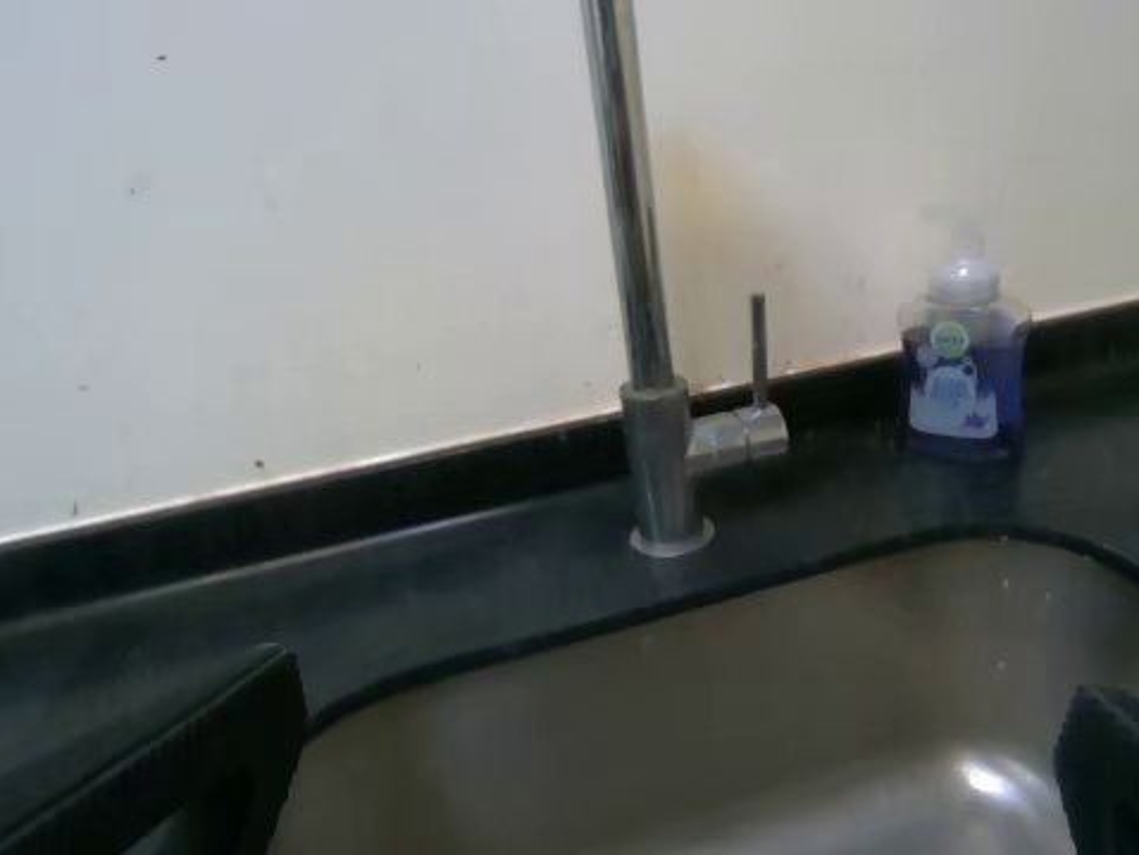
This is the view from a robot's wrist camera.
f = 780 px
If you scanned the image starting at its left edge, which would you reach last, the soap bottle seen at (x=966, y=322) or the faucet? Return JSON.
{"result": "the soap bottle"}

Would light from a torch held at the soap bottle seen at (x=966, y=322) have to travel left or right across the picture to reach the faucet? Return JSON.
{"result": "left"}

